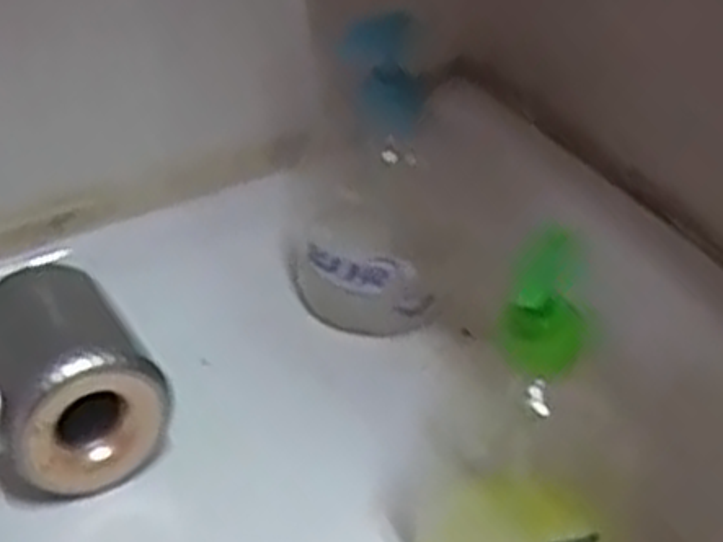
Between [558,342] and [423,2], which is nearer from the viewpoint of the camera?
[558,342]

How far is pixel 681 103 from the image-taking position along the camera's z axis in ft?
2.32

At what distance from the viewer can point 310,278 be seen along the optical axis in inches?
26.24

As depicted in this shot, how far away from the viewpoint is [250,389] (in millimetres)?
643

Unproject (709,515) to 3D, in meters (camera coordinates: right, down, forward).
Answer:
(0.142, 0.100, 0.557)

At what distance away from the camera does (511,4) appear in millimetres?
685

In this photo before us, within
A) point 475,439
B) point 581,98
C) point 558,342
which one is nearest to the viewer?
point 558,342

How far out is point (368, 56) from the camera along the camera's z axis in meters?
0.59

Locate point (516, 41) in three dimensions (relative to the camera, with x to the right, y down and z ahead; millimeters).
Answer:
(81, -121, 698)

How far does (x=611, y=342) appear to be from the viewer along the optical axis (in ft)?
2.01

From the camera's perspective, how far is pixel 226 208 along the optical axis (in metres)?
0.69

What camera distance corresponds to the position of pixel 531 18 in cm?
69.4

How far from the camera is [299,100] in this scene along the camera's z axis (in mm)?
715

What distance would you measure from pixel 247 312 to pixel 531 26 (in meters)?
0.21

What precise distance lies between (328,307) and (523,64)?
0.17m

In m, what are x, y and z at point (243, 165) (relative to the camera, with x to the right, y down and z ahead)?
(-0.065, -0.059, 0.724)

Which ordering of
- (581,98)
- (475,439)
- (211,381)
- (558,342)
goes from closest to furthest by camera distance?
(558,342) → (475,439) → (211,381) → (581,98)

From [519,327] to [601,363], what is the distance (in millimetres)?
165

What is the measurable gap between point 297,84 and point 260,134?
35 mm

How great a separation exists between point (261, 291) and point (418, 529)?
6.92 inches

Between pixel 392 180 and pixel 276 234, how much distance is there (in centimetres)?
8.0

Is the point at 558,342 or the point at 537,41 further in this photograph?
the point at 537,41

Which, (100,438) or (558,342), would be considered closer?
(558,342)
